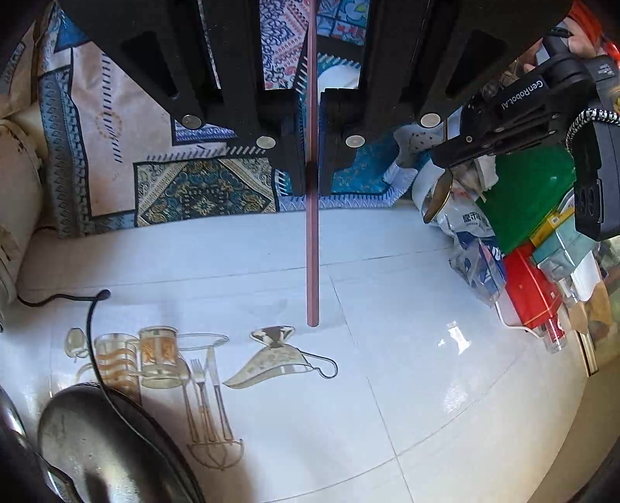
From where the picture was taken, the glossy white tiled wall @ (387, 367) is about 27.8 cm away.
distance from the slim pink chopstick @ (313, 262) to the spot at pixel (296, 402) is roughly 19.2 cm
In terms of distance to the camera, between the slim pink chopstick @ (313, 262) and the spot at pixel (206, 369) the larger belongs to the spot at pixel (206, 369).
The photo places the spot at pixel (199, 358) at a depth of 22.9 cm.
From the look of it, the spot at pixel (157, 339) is 22.4 cm from the camera.
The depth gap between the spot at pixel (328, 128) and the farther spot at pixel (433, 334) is 25.2 cm.
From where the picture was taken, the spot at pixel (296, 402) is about 22.7 cm away.
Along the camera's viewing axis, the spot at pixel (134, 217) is 30.0 cm out.
